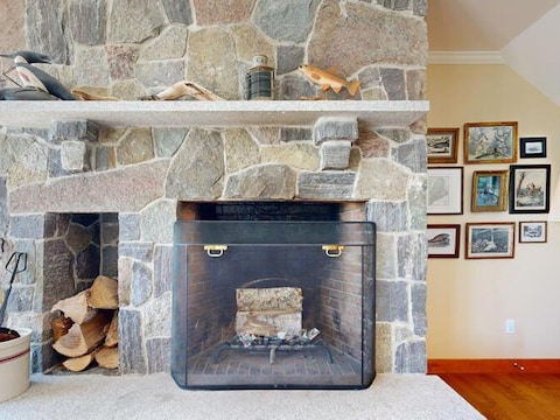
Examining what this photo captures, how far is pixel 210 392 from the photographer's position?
1597mm

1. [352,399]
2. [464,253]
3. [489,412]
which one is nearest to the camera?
[352,399]

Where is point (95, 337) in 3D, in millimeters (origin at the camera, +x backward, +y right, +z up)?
(-1815, -946, -652)

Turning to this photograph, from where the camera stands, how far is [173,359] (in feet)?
5.44

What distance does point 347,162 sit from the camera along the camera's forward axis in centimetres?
165

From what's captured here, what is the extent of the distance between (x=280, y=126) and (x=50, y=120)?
3.42ft

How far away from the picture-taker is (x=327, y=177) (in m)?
1.72

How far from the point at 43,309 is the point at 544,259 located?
342 cm

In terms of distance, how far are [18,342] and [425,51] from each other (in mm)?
2285

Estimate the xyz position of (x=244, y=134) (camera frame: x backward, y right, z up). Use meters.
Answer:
(-1.71, -0.17, 0.36)

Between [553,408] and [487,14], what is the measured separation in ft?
8.49

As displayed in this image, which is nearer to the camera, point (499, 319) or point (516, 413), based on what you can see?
point (516, 413)

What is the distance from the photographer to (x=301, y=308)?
1824 mm

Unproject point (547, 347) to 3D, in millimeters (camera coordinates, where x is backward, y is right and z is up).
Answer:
(-2845, 2105, -1079)

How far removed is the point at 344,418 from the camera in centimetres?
142

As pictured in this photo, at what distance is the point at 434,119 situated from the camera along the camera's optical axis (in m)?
2.84

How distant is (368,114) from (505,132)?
6.22ft

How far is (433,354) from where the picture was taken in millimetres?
2812

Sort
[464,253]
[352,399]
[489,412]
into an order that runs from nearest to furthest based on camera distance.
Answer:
1. [352,399]
2. [489,412]
3. [464,253]

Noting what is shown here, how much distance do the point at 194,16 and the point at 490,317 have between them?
2.94 meters

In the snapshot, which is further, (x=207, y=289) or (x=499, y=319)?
(x=499, y=319)

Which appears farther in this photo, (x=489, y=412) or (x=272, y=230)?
(x=489, y=412)

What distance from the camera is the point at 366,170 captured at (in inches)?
68.2
